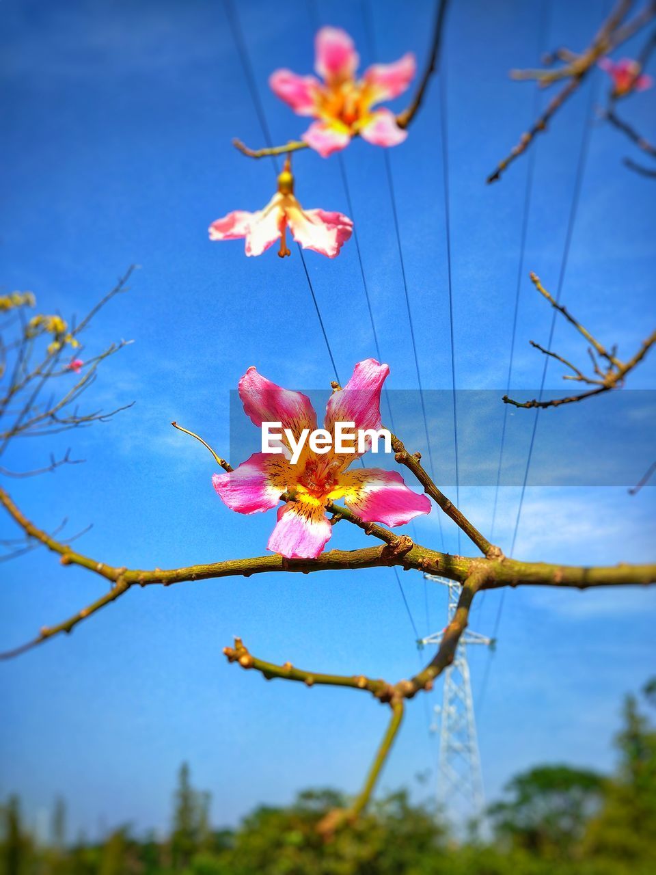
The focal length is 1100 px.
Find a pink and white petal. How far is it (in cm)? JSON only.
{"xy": [383, 497], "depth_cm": 68.2}
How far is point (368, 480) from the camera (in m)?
0.692
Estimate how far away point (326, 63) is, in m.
0.507
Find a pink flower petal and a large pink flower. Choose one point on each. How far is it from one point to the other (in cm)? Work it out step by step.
Pink flower petal: at (359, 398), depth ≈ 67.4 cm
Large pink flower: at (316, 467), depth ≈ 70.6 cm
Gap across the image ≈ 5.1 cm
Depth gap = 70.6 - 67.4 = 3.2 cm
Straight-line distance = √(gap across the image² + depth gap²) = √(5.1² + 3.2²) = 6.0 cm
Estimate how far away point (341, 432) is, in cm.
69.3
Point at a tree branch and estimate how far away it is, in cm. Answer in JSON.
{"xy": [443, 499], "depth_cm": 71.7}
